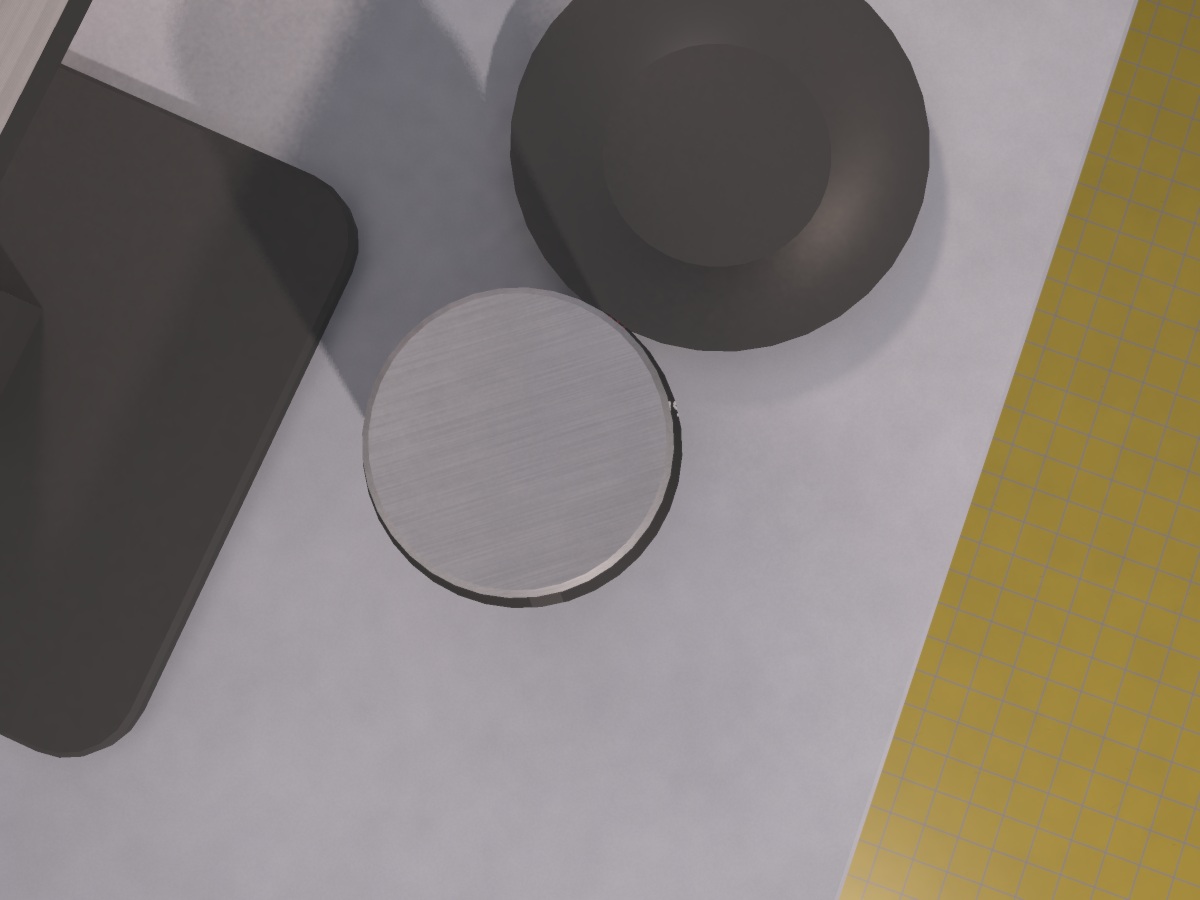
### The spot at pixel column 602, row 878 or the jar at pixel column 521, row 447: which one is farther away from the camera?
the spot at pixel column 602, row 878

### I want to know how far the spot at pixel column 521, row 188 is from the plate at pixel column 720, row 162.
7.3 centimeters

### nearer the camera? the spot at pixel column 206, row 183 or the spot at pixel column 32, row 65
the spot at pixel column 32, row 65

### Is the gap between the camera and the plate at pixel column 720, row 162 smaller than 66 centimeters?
yes

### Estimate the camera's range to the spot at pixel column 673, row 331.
39.8 centimeters

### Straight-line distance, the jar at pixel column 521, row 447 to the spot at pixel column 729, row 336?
12.7 centimeters

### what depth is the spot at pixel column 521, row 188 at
40.2 centimeters

